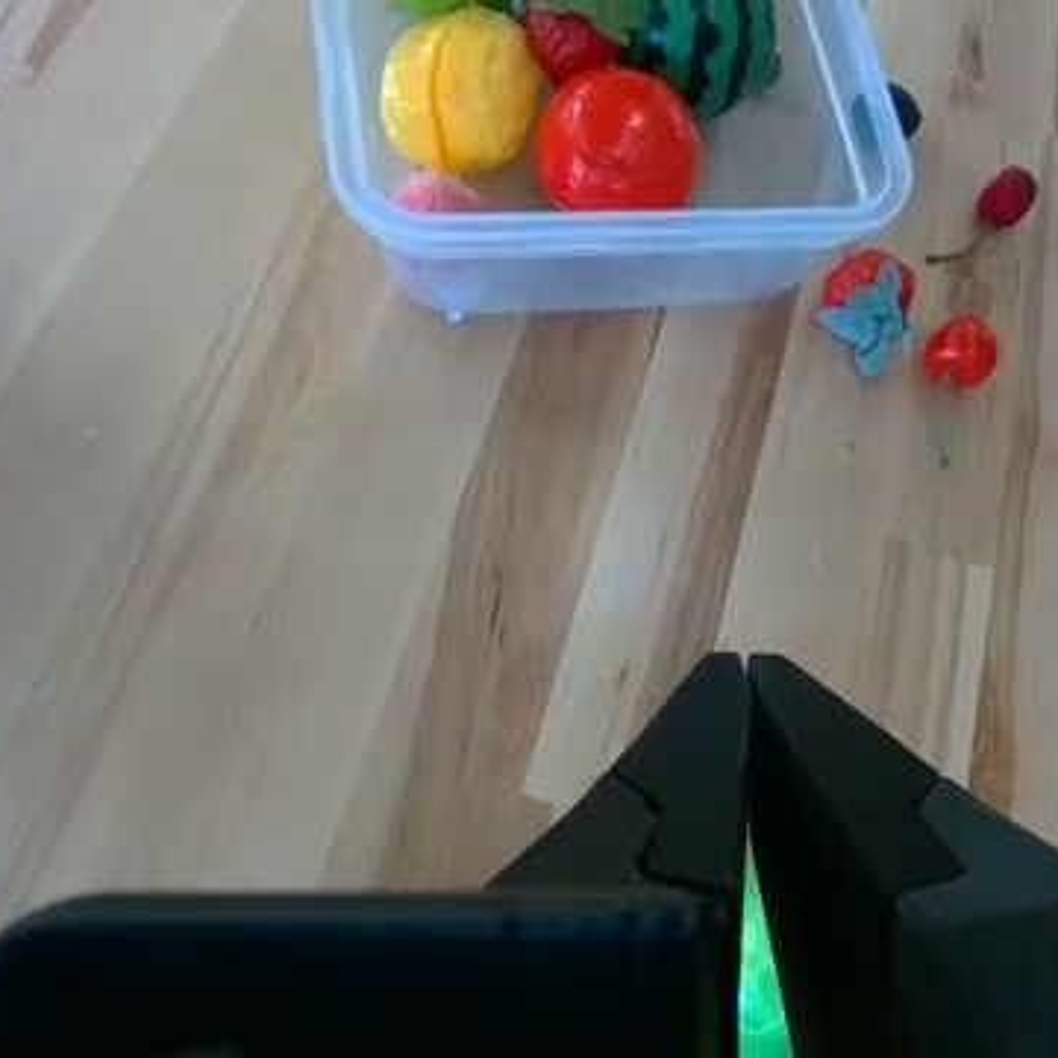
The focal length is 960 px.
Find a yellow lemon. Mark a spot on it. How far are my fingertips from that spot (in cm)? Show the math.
Where the fingertips would meet: at (763, 703), depth ~ 11.0 cm
Yellow lemon: at (462, 77), depth ~ 30.4 cm
Forward = object depth - fingertip depth = 30.4 - 11.0 = 19.4 cm
Right of the fingertips ~ -7.8 cm
Down from the fingertips ~ -16.6 cm
Distance = sqrt(forward**2 + right**2 + down**2) = sqrt(19.4**2 + (-7.8)**2 + (-16.6)**2) = 26.7 cm
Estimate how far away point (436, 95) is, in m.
0.30
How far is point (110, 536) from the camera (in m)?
0.26
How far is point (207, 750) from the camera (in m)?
0.25
